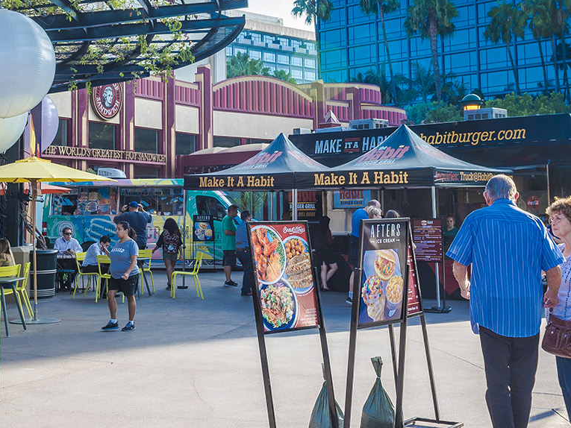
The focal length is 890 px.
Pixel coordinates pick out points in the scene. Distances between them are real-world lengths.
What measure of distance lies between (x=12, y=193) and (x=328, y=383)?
14.0m

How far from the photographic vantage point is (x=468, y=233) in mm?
6195

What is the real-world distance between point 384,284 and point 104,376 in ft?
12.3

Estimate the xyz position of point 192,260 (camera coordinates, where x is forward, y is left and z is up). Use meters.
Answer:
(25.10, 2.66, -1.29)

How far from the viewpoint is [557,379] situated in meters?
9.09

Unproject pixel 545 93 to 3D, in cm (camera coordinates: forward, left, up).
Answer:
(5817, -1633, 779)

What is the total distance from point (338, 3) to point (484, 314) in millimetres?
64877

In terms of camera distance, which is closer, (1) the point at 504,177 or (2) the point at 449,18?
(1) the point at 504,177

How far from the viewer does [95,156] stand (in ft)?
109

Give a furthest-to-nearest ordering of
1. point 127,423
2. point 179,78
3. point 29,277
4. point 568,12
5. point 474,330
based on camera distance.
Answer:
point 568,12, point 179,78, point 29,277, point 127,423, point 474,330

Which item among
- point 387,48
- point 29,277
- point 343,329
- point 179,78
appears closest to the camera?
point 343,329

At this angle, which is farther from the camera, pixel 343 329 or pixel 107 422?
pixel 343 329

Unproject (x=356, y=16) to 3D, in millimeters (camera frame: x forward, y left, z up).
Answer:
(67549, -5360, 15111)

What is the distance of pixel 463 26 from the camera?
205 ft

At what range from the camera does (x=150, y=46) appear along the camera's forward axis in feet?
57.3

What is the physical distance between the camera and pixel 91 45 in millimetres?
18203

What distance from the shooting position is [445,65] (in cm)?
6293

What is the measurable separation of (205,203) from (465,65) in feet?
133

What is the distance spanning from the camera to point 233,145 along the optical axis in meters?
40.2

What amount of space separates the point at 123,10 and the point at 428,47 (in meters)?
50.6

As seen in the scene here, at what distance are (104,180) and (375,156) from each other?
181 inches

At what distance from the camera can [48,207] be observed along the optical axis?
2512 centimetres

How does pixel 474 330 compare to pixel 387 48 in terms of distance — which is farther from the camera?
pixel 387 48
